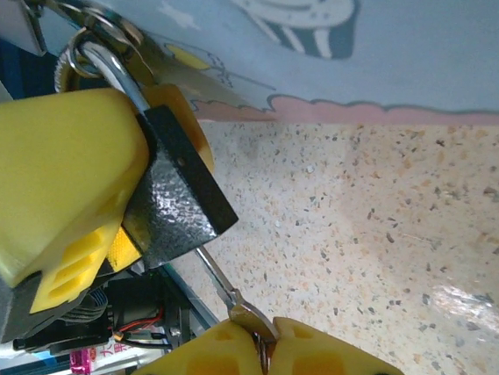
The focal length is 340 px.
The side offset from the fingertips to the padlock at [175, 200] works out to 2 cm to the left.
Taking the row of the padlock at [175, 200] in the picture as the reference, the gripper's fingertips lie below it.
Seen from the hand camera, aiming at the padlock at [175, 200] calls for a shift up.
